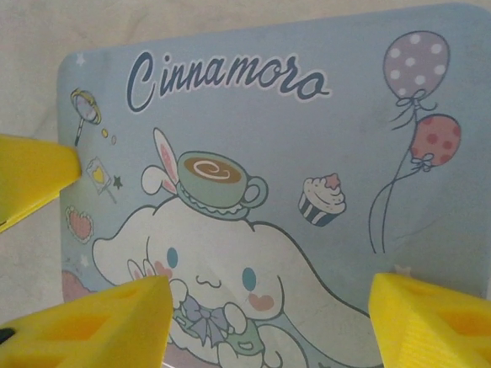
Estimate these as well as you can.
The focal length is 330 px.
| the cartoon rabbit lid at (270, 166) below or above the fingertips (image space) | above |
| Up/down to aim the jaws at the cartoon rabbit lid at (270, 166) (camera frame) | up |
